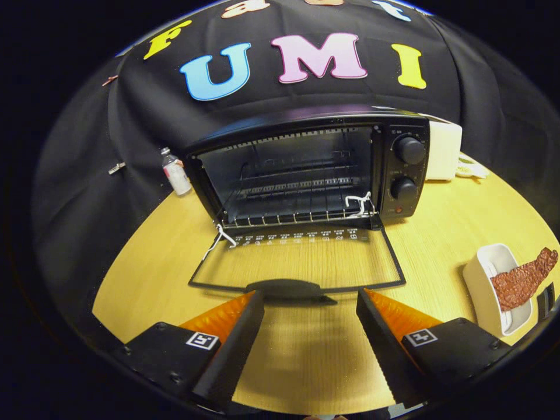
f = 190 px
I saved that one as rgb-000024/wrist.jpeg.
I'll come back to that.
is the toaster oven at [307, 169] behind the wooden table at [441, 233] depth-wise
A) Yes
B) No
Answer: A
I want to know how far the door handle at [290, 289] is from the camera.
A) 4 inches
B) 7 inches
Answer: B
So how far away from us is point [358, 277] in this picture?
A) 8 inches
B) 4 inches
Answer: A
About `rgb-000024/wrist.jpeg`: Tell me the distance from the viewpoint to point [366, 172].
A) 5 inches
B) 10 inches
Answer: B
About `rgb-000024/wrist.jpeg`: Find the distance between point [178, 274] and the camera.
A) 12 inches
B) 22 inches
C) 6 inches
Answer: A
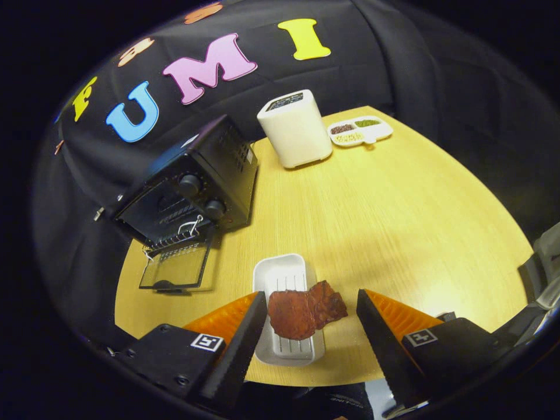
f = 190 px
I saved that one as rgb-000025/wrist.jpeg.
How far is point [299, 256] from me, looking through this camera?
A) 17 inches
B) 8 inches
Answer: B
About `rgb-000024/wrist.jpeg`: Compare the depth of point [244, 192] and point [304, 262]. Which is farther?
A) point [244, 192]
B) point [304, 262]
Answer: A
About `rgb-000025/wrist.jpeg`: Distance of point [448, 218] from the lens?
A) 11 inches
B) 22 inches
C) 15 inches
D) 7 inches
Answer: D
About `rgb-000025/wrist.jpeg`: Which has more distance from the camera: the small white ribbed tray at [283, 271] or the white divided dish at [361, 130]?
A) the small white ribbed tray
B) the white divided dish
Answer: B
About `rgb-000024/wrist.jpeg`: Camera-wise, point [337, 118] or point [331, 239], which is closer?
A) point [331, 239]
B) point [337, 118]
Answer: B
